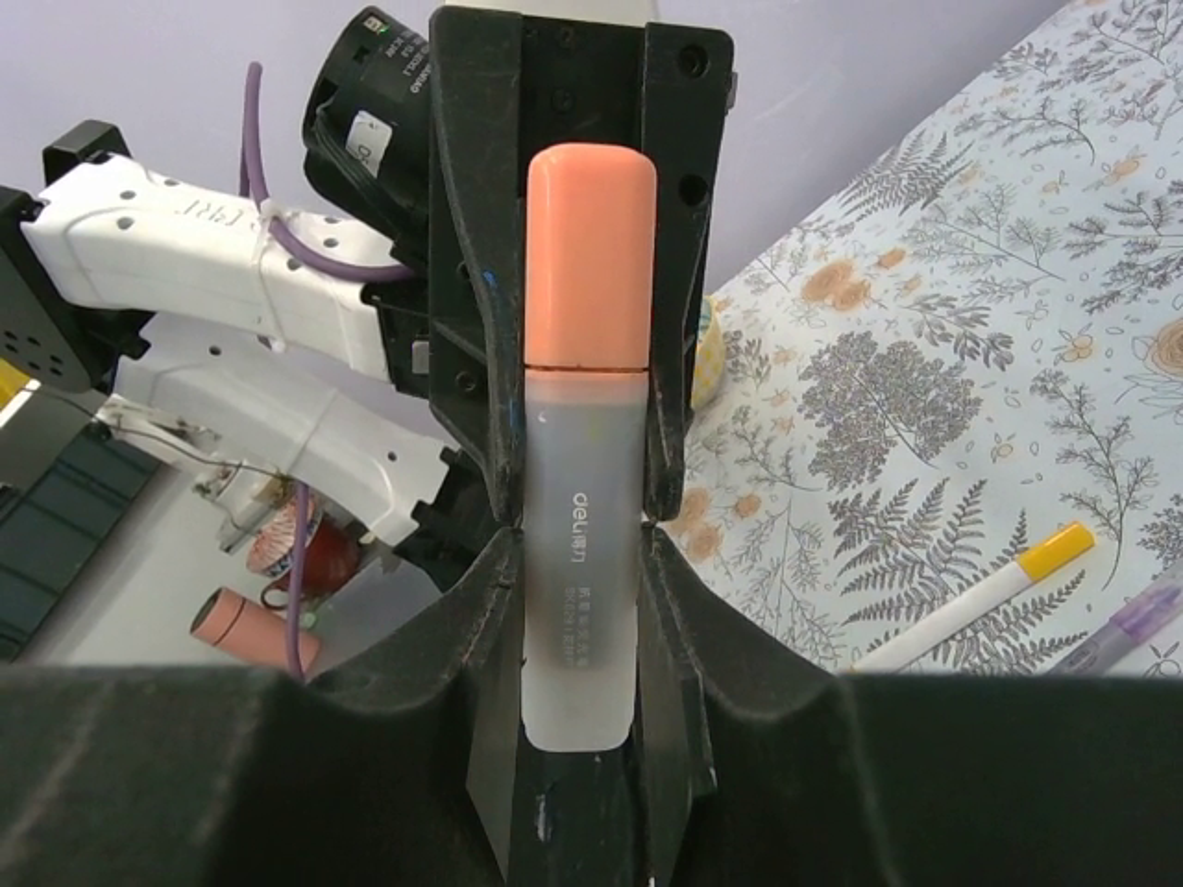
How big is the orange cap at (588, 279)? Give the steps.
Actual size ≈ 3.9 cm
Edge pixels: (586, 368), (593, 144)
Apparent size = √((593 - 586)² + (368 - 144)²) = 224 px
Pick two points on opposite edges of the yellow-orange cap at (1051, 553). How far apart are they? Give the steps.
Actual size ≈ 3.0 cm
Edge pixels: (1025, 570), (1087, 531)
Apparent size = √((1087 - 1025)² + (570 - 531)²) = 73 px
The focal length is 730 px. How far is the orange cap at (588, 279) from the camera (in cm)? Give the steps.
Distance from the camera = focal length · actual size / apparent size = 730 · 3.9 / 224 = 12.7 cm
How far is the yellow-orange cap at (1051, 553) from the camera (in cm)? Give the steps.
Distance from the camera = focal length · actual size / apparent size = 730 · 3.0 / 73 = 30.0 cm
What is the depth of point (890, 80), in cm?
63.8
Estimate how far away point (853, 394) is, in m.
0.473
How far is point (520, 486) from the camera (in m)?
0.139
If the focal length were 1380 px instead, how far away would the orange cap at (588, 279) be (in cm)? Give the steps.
Distance from the camera = focal length · actual size / apparent size = 1380 · 3.9 / 224 = 24.0 cm
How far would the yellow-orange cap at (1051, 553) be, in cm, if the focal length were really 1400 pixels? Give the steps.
Distance from the camera = focal length · actual size / apparent size = 1400 · 3.0 / 73 = 57.5 cm
